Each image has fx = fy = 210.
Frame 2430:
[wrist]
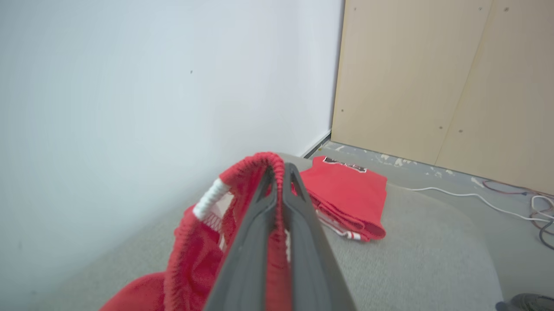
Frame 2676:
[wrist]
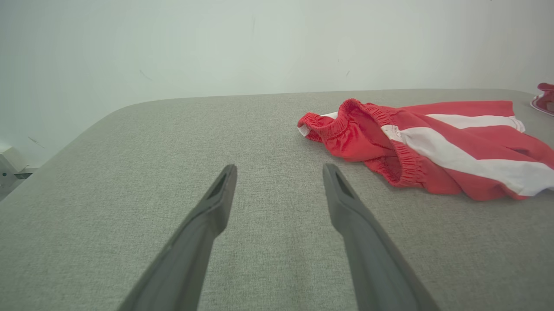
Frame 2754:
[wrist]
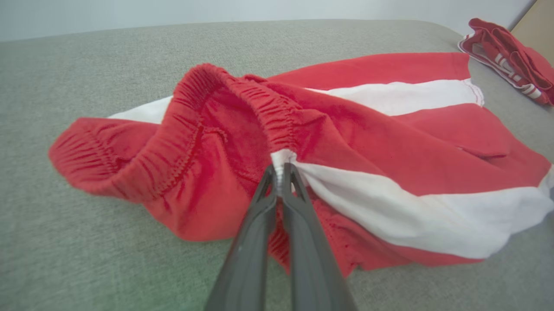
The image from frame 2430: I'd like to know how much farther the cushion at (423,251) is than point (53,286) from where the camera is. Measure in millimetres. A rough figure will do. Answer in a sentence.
Along the viewing axis, the cushion at (423,251) lies beyond point (53,286) by 67 mm.
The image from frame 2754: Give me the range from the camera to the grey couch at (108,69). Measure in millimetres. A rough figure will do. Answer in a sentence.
The grey couch at (108,69) lies at roughly 173 mm from the camera.
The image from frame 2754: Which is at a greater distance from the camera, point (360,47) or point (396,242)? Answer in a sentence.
When point (360,47) and point (396,242) are compared by camera distance, the farther is point (360,47).
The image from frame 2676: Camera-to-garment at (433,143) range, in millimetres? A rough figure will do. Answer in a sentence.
Seen from the camera, the garment at (433,143) lies at a depth of 203 mm.
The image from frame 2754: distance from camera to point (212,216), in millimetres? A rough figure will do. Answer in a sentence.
Seen from the camera, point (212,216) lies at a depth of 102 mm.
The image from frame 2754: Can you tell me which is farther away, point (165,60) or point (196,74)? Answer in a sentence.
Of point (165,60) and point (196,74), the one with the larger depth is point (165,60).
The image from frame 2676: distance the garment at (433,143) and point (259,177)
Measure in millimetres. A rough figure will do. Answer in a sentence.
distance from the garment at (433,143) to point (259,177) is roughly 182 mm
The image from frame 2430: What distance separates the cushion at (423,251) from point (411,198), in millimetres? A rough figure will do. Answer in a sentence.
Between the cushion at (423,251) and point (411,198), the distance is 119 mm.
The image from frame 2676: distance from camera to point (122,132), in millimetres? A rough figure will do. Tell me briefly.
The depth of point (122,132) is 341 mm.
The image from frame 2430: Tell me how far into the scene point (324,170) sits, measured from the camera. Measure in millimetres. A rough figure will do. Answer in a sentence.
As far as I can tell, point (324,170) is 372 mm from the camera.
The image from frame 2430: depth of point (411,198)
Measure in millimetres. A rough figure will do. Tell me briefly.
Point (411,198) lies at roughly 385 mm from the camera.
